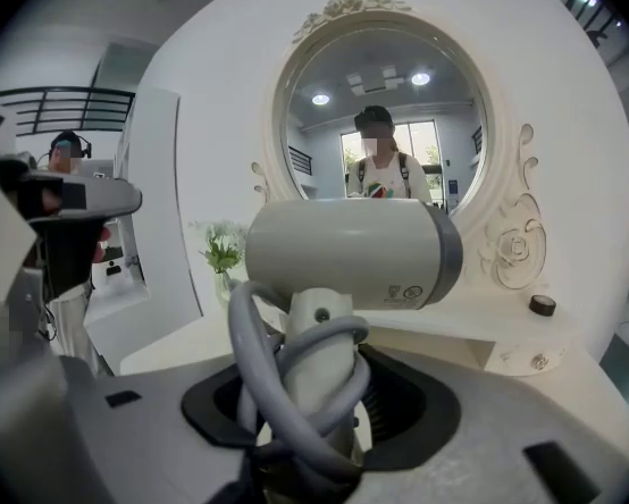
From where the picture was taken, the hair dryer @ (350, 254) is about 9 centimeters away.
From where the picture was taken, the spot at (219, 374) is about 6 centimeters away.
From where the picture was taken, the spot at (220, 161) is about 48 centimeters away.
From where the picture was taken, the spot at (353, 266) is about 9 centimeters away.
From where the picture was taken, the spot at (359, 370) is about 7 centimeters away.
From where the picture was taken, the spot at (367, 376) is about 7 centimeters away.
